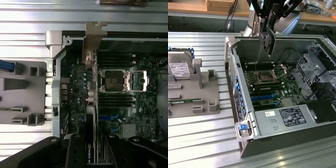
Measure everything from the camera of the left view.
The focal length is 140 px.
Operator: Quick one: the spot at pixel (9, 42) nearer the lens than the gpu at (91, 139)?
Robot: No
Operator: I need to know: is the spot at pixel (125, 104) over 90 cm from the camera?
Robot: No
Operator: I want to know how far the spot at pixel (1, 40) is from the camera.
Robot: About 45.3 cm
